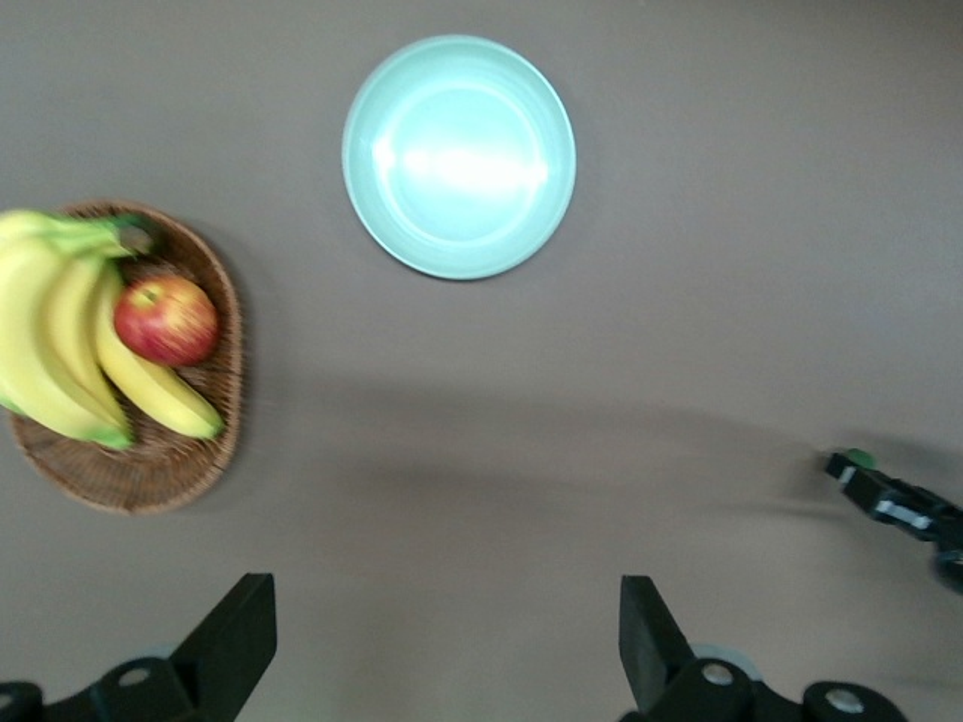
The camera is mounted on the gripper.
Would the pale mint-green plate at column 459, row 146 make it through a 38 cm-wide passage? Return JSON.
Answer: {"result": true}
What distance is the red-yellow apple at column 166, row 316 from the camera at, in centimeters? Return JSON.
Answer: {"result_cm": 46.7}
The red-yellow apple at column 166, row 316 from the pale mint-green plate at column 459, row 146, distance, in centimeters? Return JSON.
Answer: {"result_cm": 28.4}
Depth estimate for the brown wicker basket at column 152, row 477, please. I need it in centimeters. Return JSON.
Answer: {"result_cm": 54.8}
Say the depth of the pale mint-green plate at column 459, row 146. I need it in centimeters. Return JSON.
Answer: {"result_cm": 51.3}
